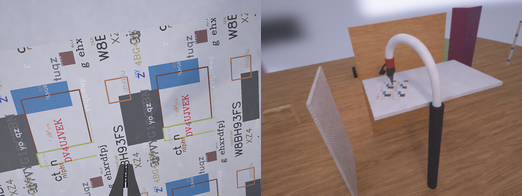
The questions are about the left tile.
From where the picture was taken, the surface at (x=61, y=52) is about 119 millimetres away.
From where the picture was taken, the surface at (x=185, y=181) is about 149 millimetres away.
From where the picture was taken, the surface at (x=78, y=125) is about 129 millimetres away.
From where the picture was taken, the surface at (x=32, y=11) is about 113 millimetres away.
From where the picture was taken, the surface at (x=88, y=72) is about 123 millimetres away.
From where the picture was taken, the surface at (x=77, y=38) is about 119 millimetres away.
